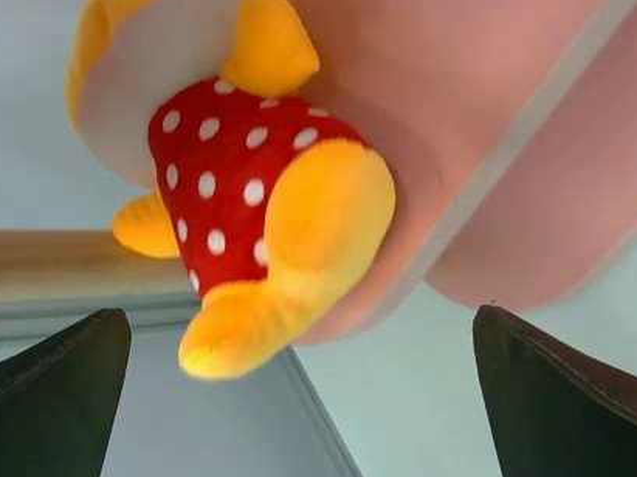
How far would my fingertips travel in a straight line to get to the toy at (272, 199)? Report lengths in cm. 6 cm, roughly.
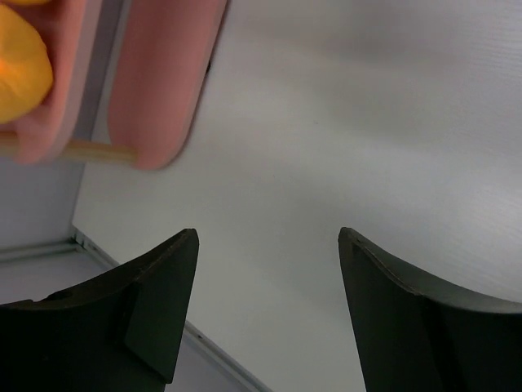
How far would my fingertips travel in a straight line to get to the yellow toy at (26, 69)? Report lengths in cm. 29 cm, roughly.
